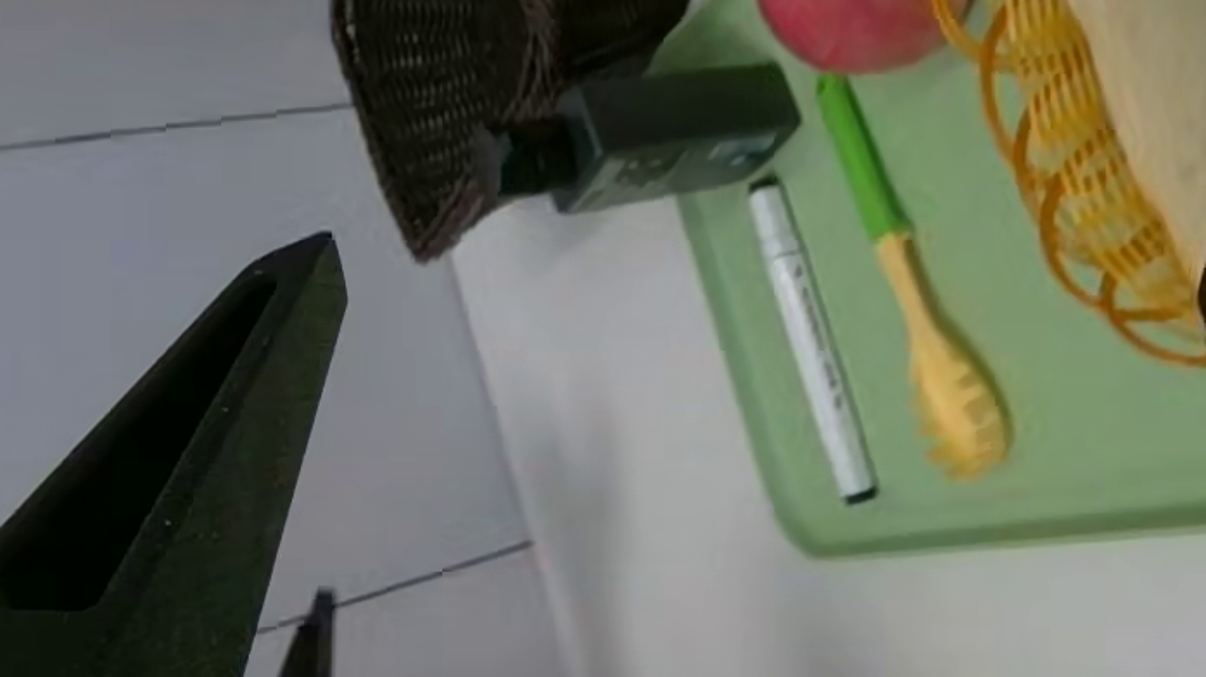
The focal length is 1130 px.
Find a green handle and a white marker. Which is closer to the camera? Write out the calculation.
Green handle: at (866, 208), depth ≈ 44.7 cm
White marker: at (768, 202), depth ≈ 51.0 cm
Depths: 44.7 < 51.0
Closer to the camera: green handle
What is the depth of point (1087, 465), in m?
0.39
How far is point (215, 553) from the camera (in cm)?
8.6
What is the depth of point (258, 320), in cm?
10.2
